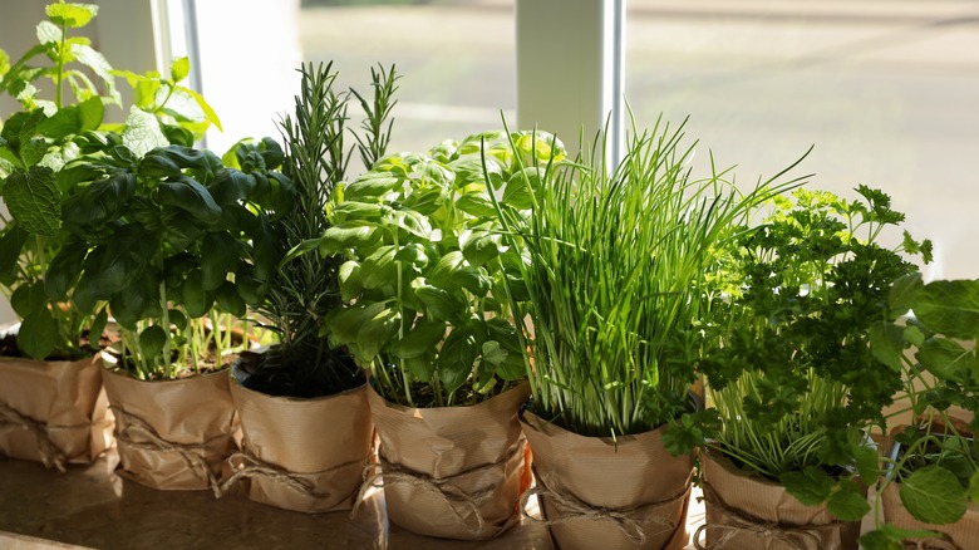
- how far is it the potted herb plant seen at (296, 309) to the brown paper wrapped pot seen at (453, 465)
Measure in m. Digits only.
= 0.19
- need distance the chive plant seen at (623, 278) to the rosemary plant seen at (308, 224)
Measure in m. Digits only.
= 0.28
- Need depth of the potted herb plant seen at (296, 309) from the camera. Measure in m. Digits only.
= 1.27
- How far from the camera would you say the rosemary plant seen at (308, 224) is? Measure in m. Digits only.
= 1.26
